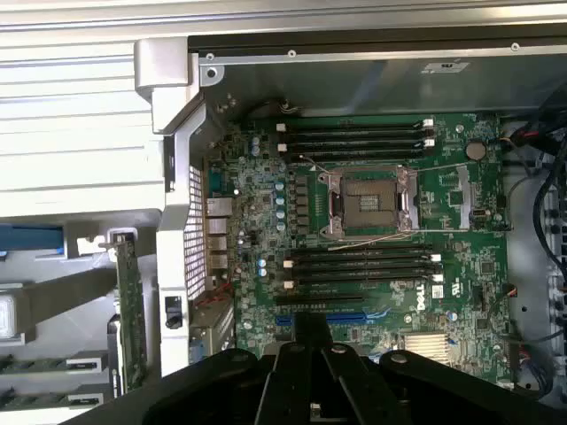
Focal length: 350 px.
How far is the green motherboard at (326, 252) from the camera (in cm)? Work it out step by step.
True size ≈ 28.7 cm
Opposite edges: (227, 255), (506, 248)
Apparent size = √((506 - 227)² + (255 - 248)²) = 279 px
Distance from the camera = focal length · true size / apparent size = 350 · 28.7 / 279 = 36.0 cm
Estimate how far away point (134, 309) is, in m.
0.33
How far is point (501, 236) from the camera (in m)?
0.36
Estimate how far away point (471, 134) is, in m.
0.36
